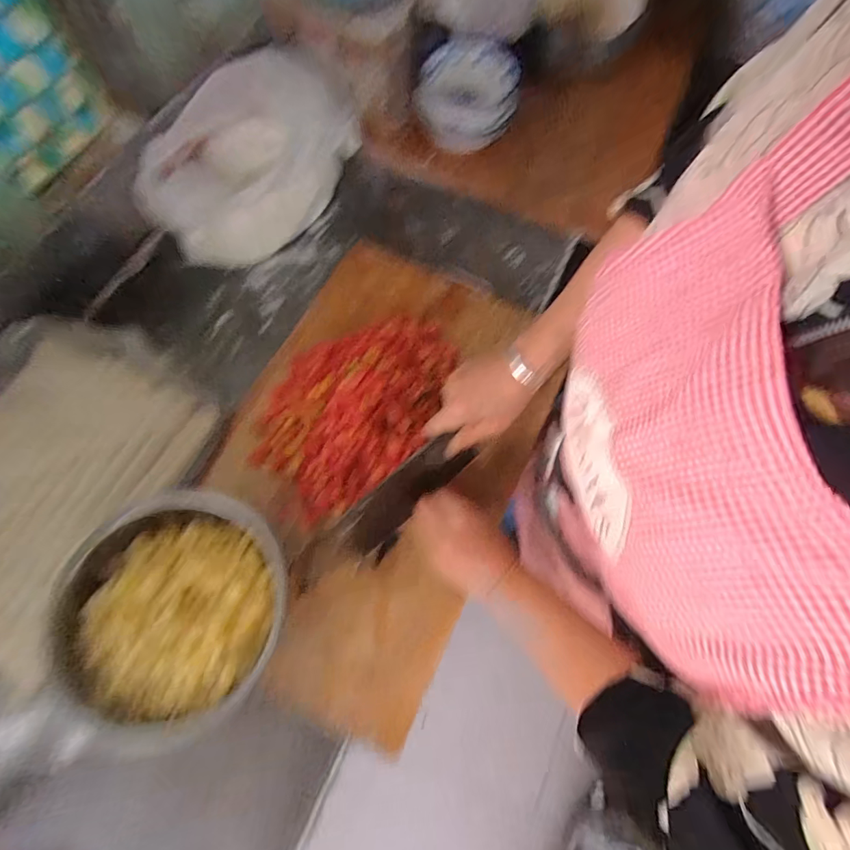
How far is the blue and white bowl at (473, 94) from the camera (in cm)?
68.5
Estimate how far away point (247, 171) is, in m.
0.574
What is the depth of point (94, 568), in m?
0.408
